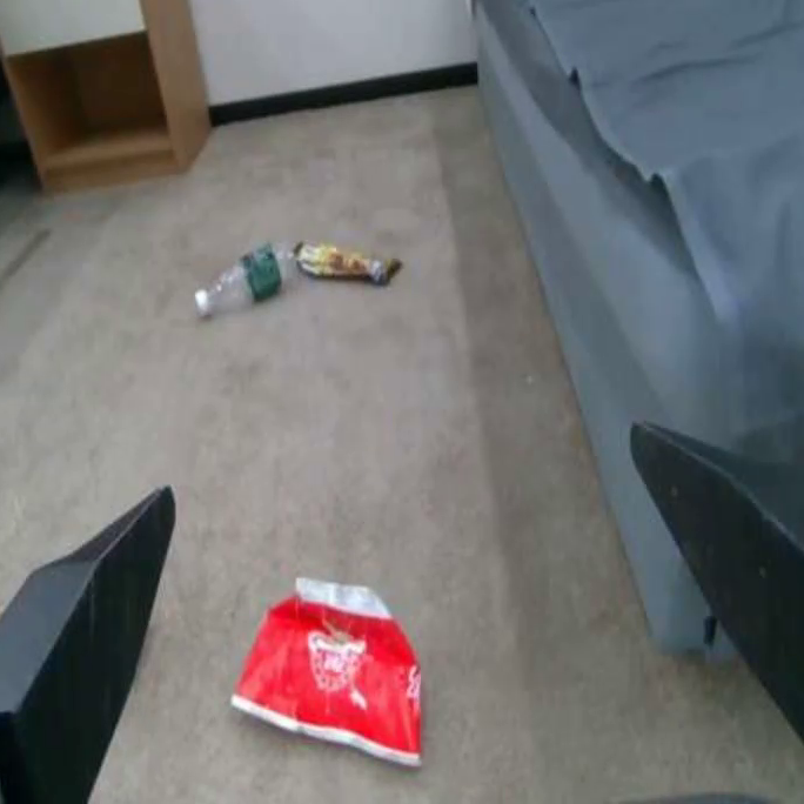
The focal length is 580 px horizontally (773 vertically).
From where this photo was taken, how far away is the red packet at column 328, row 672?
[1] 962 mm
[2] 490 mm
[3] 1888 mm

2

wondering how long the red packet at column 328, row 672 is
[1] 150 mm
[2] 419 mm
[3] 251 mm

1

